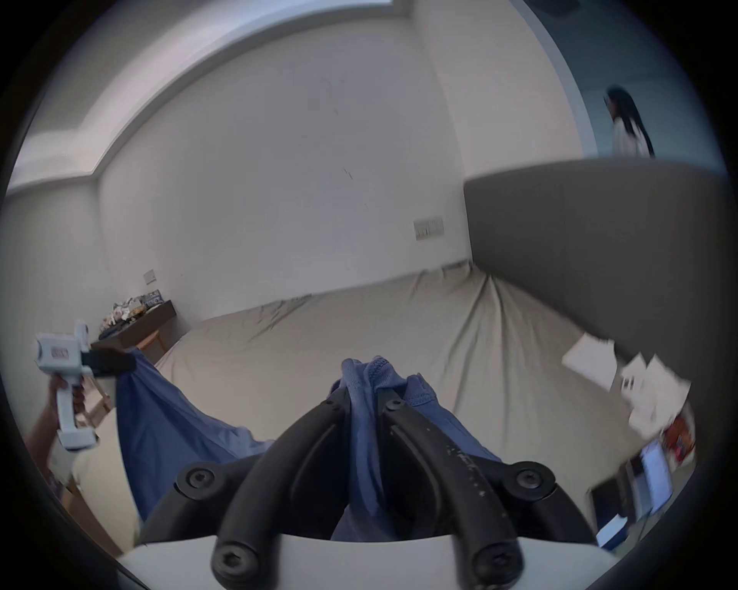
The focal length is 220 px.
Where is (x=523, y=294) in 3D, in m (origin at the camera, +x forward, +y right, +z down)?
(0.766, 0.643, -0.005)

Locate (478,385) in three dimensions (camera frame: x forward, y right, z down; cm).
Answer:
(45.2, 26.1, 21.5)

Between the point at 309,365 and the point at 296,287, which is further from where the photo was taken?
the point at 296,287

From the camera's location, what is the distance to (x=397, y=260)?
1279mm

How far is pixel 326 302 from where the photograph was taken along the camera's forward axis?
1165 mm

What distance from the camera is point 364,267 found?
1287 mm

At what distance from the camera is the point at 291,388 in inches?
22.83

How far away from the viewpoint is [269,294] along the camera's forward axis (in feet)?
4.329

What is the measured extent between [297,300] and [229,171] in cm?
93.9

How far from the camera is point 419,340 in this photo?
68.5 centimetres

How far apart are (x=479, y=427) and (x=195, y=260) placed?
1755 mm

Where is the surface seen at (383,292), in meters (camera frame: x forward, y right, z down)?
(1.129, 0.073, -0.016)

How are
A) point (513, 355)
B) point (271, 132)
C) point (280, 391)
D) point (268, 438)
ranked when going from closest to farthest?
point (268, 438) < point (513, 355) < point (280, 391) < point (271, 132)

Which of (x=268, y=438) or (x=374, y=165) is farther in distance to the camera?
(x=374, y=165)

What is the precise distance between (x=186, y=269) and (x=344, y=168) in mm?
1306

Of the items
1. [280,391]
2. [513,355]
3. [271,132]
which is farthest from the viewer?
[271,132]

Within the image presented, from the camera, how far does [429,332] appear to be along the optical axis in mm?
707

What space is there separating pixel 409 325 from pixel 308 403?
0.444 m

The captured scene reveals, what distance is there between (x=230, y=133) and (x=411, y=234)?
52.55 inches

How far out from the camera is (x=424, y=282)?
1132 mm

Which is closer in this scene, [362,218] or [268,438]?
[268,438]

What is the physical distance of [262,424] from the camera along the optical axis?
1.501ft

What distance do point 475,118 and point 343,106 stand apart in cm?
72.9
